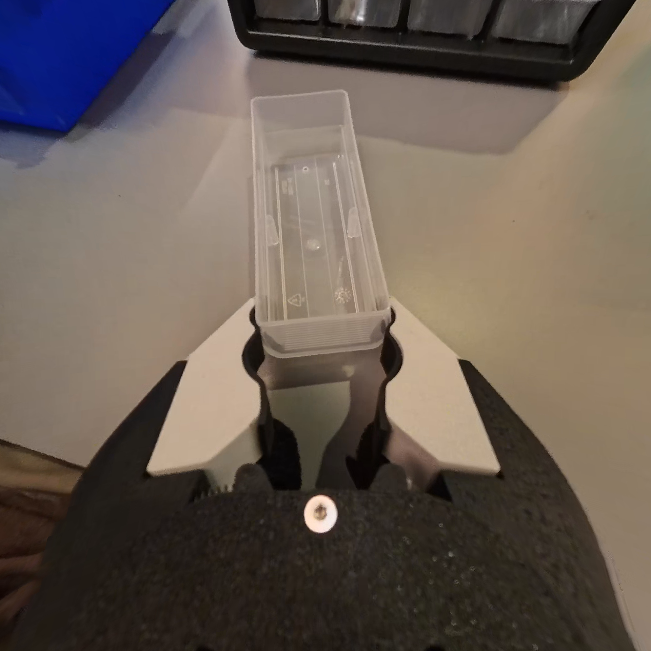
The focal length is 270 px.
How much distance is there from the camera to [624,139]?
0.186 m

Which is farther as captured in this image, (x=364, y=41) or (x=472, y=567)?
(x=364, y=41)

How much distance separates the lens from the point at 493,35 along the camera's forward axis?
0.638 ft

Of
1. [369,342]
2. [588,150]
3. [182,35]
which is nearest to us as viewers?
[369,342]

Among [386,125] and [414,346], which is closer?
[414,346]

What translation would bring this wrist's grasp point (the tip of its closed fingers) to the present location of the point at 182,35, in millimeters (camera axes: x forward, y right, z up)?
(102, -132, 255)

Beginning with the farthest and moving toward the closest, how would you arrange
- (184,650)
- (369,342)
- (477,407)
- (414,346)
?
1. (369,342)
2. (414,346)
3. (477,407)
4. (184,650)

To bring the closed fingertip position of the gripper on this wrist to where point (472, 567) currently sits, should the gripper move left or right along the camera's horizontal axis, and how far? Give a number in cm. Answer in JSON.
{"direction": "right", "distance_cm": 2.4}

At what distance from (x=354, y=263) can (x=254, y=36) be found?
0.712 feet

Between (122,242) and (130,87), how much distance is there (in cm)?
16.0

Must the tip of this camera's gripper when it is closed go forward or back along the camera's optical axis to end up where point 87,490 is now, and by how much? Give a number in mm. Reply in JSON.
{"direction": "back", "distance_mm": 95}

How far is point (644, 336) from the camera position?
0.142 m

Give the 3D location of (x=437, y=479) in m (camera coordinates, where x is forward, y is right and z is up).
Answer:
(0.062, 0.026, -0.035)

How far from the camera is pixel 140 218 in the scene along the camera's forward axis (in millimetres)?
185

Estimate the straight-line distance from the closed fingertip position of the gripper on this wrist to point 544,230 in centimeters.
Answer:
14.2

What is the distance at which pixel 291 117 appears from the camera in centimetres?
17.4

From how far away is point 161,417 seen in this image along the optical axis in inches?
2.82

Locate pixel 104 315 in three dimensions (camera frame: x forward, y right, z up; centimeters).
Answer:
(16.2, -13.1, 0.6)

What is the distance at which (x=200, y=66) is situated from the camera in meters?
0.237

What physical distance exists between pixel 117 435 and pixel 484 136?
10.35 inches

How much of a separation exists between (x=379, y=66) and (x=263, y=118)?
12.8 centimetres

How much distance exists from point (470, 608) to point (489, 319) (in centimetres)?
13.7

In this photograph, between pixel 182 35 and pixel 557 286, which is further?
pixel 182 35

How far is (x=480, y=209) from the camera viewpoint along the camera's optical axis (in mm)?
174

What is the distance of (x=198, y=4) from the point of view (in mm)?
270

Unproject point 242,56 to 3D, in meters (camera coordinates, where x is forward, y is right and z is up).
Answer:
(0.239, -0.073, 0.235)

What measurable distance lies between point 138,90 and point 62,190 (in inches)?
4.39
